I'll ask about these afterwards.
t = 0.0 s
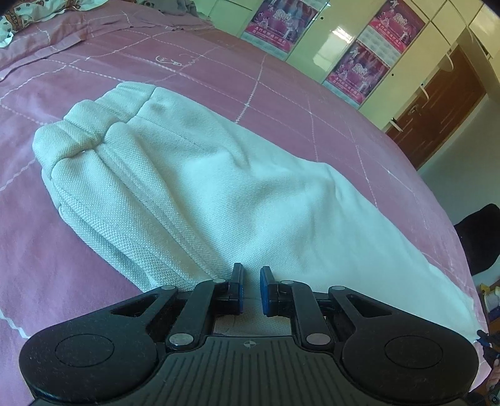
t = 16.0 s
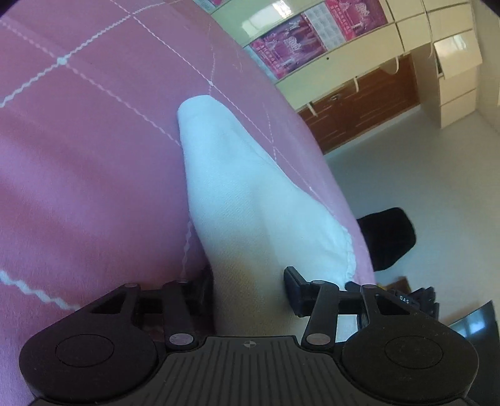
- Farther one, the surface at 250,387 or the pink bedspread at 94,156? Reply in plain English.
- The pink bedspread at 94,156 is the more distant one.
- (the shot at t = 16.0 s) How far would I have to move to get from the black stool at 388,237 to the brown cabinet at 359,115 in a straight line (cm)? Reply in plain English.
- 156.4 cm or so.
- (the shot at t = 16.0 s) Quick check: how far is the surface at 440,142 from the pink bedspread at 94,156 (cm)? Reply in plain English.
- Roughly 338.3 cm in a straight line.
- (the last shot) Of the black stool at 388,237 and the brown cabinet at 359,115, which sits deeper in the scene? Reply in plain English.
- The brown cabinet is more distant.
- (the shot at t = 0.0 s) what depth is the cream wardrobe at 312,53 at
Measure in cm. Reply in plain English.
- 149.6 cm, roughly.
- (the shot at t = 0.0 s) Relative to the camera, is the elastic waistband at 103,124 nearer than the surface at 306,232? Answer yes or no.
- Yes
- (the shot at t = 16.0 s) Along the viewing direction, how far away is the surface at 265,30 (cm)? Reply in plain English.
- 127.5 cm, roughly.
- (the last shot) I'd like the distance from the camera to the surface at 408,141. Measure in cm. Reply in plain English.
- 244.7 cm from the camera.
